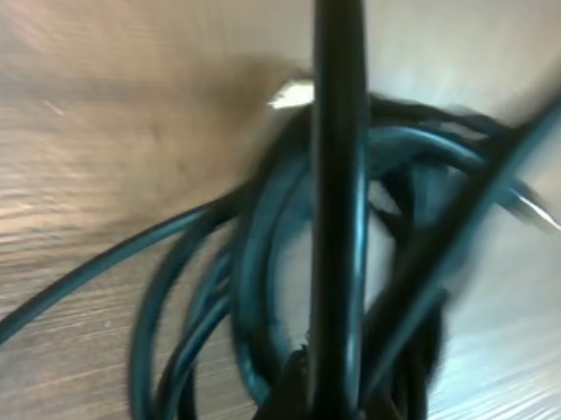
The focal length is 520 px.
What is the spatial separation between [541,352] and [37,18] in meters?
0.34

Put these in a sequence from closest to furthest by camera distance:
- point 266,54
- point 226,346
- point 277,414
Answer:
1. point 277,414
2. point 266,54
3. point 226,346

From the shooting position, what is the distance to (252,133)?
0.660 feet

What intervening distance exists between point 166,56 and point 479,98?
159 millimetres

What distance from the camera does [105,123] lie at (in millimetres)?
177

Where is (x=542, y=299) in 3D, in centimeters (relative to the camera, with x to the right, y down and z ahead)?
(17.1, 5.8, 31.9)

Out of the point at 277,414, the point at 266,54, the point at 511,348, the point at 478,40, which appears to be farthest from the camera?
the point at 511,348

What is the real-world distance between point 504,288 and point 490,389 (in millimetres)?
68

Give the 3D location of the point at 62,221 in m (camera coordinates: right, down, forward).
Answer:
(-0.072, 0.004, 0.178)

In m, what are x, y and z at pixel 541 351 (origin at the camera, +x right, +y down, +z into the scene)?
(0.176, 0.096, 0.331)

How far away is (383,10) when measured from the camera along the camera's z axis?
0.21 m

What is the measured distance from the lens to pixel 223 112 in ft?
0.64

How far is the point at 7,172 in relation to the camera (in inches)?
6.60

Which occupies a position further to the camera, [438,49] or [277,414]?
[438,49]

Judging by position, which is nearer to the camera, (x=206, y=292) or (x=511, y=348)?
(x=206, y=292)

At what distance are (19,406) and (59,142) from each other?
9.2cm

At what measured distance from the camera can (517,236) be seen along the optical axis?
29.2 cm

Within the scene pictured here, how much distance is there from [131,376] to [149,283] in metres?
0.04

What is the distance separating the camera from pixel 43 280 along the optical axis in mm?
180

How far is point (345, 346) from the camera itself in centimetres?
6.9

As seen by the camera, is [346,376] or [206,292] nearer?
[346,376]

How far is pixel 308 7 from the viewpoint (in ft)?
0.65

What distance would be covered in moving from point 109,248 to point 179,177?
1.36 inches
